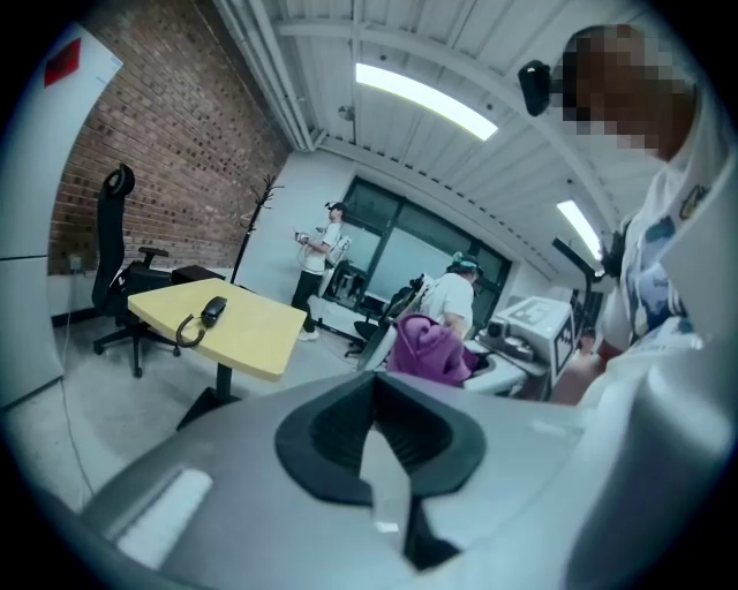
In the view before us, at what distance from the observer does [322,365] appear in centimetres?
181.0

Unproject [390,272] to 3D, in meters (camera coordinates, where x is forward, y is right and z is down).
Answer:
(2.954, 0.321, -0.267)

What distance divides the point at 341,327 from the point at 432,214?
256.8cm

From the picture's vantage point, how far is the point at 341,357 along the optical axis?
84.36 inches

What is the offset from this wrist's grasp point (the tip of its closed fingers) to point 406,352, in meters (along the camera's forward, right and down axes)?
(0.022, 0.020, -0.003)

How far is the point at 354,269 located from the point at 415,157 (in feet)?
6.411

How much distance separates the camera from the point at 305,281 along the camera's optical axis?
6.929 ft

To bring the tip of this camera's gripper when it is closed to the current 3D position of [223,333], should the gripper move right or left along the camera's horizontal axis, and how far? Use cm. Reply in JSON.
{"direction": "left", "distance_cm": 47.7}

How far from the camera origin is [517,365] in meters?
0.128

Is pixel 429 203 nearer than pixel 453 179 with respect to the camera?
No

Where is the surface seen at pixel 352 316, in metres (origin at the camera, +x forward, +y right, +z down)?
(2.913, -0.328, 0.481)

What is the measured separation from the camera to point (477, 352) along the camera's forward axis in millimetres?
171

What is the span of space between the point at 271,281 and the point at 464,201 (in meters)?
3.449

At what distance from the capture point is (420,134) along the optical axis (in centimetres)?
162.3

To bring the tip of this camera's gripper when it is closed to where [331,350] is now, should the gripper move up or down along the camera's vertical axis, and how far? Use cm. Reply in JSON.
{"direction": "down", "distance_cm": 79.2}

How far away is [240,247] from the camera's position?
2297mm

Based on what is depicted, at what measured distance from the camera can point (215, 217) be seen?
5.111 ft

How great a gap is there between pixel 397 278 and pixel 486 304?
74.80 inches

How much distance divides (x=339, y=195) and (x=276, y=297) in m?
1.971

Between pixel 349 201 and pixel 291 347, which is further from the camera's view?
pixel 349 201

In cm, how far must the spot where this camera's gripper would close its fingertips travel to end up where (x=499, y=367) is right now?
11.7

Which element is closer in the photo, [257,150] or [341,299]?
[257,150]

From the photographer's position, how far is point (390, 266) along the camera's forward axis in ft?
9.658

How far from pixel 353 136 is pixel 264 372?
9.826 ft

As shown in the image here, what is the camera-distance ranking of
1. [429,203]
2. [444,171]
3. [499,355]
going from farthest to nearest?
[429,203] > [444,171] > [499,355]

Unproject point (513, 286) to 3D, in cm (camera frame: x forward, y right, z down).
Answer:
(282.6, 275.1, -3.1)

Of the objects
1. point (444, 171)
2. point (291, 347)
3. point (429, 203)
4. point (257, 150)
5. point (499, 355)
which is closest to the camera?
point (499, 355)
